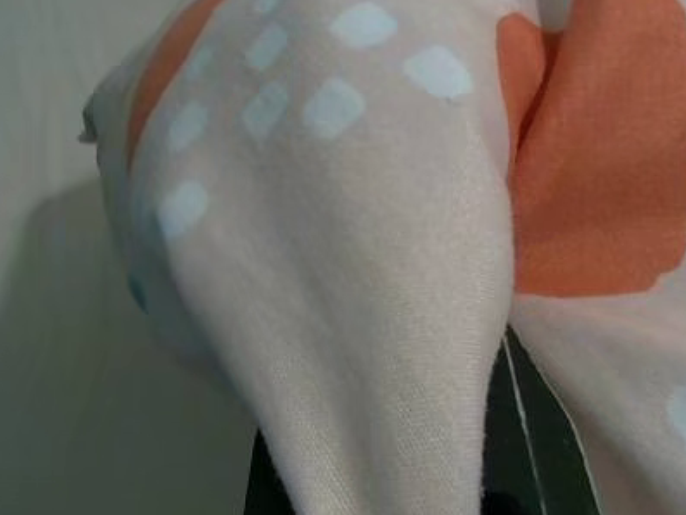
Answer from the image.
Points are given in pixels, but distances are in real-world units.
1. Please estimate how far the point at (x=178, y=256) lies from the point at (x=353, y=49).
About 3.5 cm.
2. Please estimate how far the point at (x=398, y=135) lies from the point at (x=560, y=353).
About 3.6 cm.
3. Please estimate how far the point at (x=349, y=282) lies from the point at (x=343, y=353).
About 0.7 cm.
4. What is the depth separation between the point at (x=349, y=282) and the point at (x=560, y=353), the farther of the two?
About 2.1 cm.
